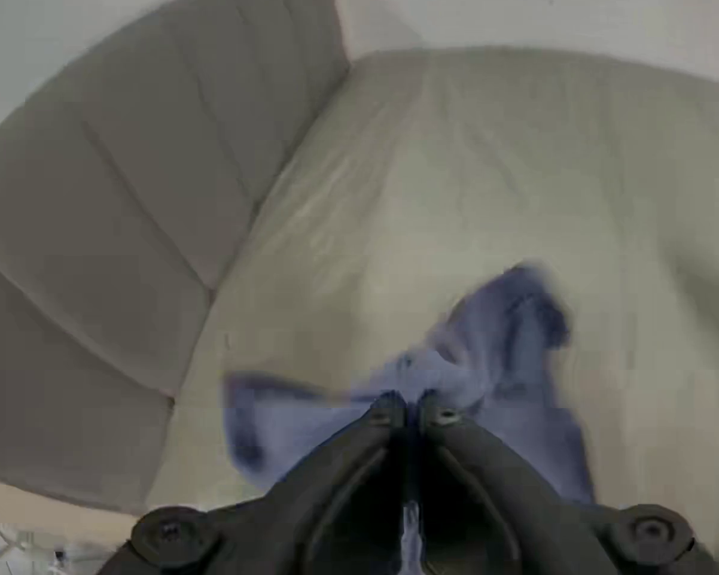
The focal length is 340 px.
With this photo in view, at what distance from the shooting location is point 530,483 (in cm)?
6.1

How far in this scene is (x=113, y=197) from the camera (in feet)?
0.946

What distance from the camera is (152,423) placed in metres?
0.350

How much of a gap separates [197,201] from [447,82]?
23.42 inches

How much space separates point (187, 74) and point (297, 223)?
266 mm

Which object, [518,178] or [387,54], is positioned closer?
[518,178]

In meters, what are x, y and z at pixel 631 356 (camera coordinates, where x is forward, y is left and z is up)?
(0.282, -0.287, -0.083)

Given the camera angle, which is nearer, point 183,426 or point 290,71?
point 183,426

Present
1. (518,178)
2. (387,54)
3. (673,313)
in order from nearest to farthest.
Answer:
(673,313), (518,178), (387,54)

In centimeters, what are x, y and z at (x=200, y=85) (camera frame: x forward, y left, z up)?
(36.7, 22.0, 25.6)

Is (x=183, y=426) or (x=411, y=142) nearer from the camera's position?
(x=183, y=426)

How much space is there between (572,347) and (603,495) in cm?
15.9

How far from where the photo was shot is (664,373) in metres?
0.259

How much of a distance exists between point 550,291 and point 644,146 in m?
0.403

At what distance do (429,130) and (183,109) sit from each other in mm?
414

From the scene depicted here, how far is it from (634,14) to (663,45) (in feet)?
0.464

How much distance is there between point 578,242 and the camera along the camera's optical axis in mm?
370

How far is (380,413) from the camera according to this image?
0.324 ft

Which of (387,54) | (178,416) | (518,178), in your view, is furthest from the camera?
(387,54)

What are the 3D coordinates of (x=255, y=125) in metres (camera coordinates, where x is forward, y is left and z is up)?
(0.497, 0.176, 0.255)

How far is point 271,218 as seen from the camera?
0.527 metres

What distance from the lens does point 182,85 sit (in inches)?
13.38

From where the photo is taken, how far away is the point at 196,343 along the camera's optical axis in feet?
1.415
